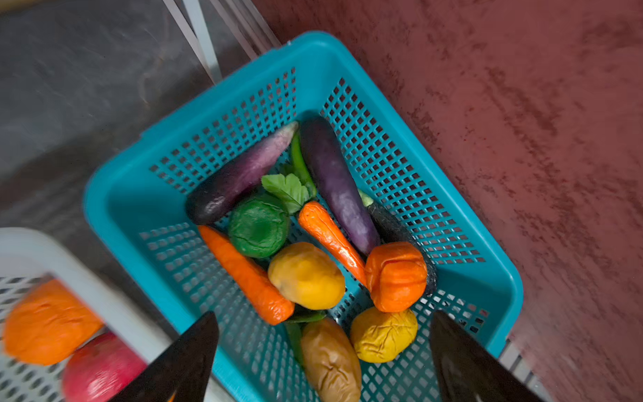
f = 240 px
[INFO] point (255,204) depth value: 0.244 m
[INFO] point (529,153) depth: 0.187 m
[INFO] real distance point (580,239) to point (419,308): 0.183 m
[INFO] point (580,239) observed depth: 0.195 m
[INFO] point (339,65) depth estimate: 0.246 m
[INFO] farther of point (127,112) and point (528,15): Point (127,112)
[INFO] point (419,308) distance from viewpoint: 0.321 m
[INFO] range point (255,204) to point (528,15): 0.246 m
